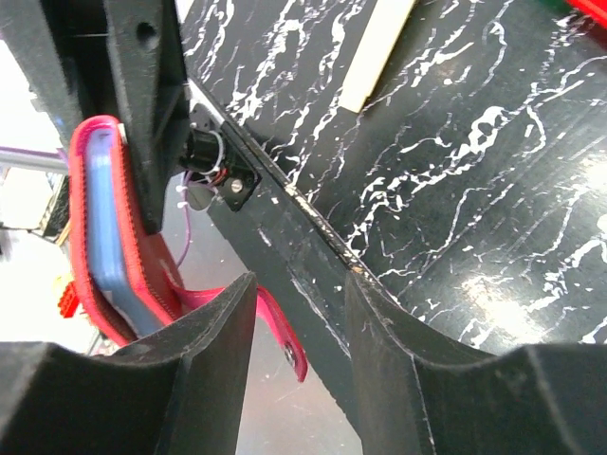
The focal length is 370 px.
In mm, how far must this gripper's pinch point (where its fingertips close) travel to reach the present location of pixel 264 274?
362

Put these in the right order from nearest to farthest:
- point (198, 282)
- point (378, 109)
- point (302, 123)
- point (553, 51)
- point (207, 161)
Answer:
point (553, 51), point (378, 109), point (302, 123), point (207, 161), point (198, 282)

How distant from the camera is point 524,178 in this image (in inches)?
12.57

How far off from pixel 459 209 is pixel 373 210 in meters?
0.091

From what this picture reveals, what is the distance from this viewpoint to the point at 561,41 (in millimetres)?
306

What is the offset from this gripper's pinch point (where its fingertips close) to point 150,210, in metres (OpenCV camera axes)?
(-0.063, -0.028, 0.006)

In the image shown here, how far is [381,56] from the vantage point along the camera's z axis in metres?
0.385

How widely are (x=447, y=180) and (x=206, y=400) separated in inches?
13.28

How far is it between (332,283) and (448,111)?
223 millimetres

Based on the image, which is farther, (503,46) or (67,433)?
(503,46)

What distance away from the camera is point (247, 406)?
0.520 metres

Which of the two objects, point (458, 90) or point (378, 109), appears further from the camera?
point (378, 109)

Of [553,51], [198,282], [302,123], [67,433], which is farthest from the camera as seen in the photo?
[198,282]

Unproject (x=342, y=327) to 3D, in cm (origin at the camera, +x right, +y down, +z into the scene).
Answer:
(4.5, 11.1, 43.0)

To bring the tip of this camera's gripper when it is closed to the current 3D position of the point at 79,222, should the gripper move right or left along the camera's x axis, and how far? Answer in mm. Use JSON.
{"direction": "left", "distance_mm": 67}

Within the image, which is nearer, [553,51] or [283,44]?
[553,51]

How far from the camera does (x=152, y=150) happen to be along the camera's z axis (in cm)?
15.7

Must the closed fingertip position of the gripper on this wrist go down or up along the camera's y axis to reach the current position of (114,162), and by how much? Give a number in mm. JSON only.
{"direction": "up", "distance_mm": 44}

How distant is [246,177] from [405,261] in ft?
0.843

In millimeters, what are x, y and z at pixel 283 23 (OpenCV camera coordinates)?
(-28, -281, 499)

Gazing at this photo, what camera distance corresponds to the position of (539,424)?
0.034 metres

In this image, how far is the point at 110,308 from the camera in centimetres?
11.5

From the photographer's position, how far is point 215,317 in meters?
0.095

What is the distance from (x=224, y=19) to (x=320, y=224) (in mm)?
373

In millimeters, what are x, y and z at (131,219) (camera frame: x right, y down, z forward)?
(-57, -4, 122)

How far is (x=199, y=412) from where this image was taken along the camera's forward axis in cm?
7.0

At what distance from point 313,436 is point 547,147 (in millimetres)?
398
